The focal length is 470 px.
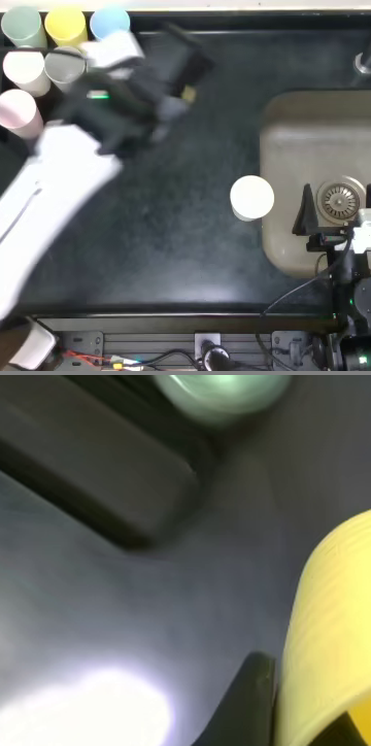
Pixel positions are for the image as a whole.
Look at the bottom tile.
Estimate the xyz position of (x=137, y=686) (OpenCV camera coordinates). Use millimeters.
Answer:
(-31, 86, 332)

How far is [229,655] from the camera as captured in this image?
34.0 centimetres

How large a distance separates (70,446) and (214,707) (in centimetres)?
20.5

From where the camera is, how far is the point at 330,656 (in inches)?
2.85

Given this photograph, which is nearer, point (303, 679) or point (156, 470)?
point (303, 679)

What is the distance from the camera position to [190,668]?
0.337 m

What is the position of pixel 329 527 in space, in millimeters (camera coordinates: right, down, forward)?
(111, -26, 350)

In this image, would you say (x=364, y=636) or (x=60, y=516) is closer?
(x=364, y=636)

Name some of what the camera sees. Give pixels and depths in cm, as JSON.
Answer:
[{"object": "black tray", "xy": [79, 451], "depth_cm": 33.0}]

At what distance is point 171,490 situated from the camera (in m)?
0.336

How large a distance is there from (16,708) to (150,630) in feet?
0.314

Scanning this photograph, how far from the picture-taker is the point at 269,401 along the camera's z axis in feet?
1.133

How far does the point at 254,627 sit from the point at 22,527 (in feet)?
0.563

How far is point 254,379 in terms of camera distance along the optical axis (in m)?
0.263

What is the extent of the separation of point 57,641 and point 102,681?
0.039m

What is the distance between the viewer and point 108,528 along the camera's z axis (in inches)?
13.08

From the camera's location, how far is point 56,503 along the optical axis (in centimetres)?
32.9
